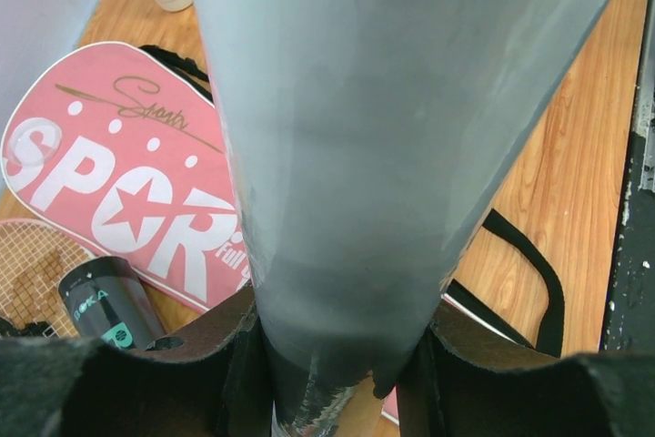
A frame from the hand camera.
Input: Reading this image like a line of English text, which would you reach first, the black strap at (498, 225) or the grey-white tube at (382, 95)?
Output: the grey-white tube
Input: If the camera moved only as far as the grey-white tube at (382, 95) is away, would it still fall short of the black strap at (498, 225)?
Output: yes
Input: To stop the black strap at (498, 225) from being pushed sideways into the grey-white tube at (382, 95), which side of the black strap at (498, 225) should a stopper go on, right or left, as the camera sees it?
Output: left
